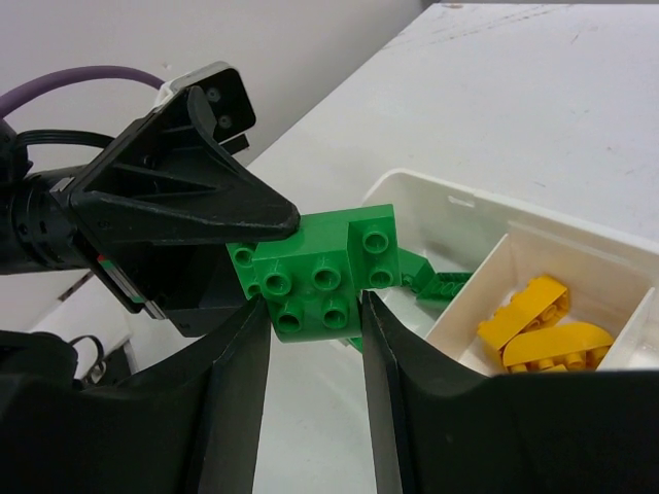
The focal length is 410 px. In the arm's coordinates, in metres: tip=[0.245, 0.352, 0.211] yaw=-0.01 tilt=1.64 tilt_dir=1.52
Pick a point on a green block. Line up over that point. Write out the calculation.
Green block: at (310, 275)
Where the gripper would land: (317, 302)
Offset right in the image ~ 0.007 m
Offset up in the image ~ -0.005 m (as if seen from straight overhead; perspective puts the point's pixel above the landing spot)
Image right, in the arm's axes = (cos(yaw), sin(yaw)) = (cos(-0.01), sin(-0.01)) = (1.000, -0.010)
Image up, in the arm's axes = (-sin(yaw), cos(yaw)) = (0.010, 1.000)
Move = offset right * image right + offset up * image up = 0.007 * (1.000, -0.010) + (-0.005) * (0.010, 1.000) = (0.007, -0.005) m
Goal = tip + move = (0.245, 0.352) + (0.007, -0.005) = (0.252, 0.347) m
Distance to move = sqrt(0.007**2 + (-0.005)**2) = 0.009 m
Lined up to begin with (within 0.02 m)? 0.009 < 0.02, so yes
